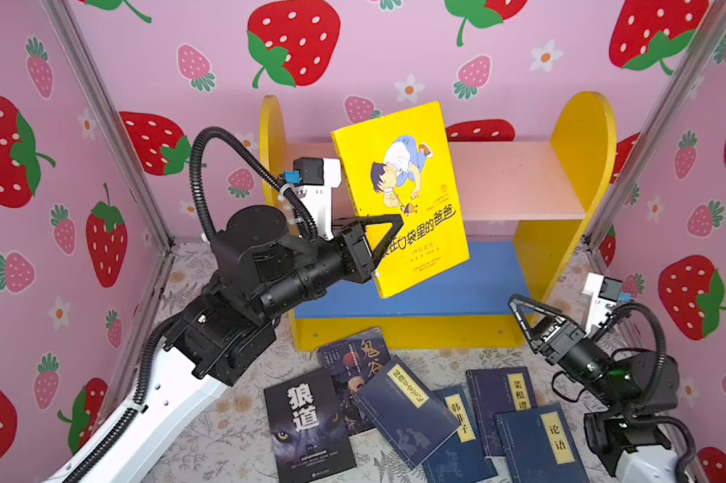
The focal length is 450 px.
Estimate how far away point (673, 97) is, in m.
0.938
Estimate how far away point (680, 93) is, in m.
0.929
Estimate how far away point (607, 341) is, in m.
1.037
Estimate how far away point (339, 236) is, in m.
0.488
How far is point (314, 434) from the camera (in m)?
0.876
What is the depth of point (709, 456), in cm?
86.2
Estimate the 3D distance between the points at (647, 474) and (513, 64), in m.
0.781
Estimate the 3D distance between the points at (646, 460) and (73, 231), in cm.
101.8
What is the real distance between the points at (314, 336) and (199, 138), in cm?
68.0
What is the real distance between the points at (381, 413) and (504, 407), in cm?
25.3
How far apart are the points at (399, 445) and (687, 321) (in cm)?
64.4
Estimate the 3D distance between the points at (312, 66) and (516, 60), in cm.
42.0
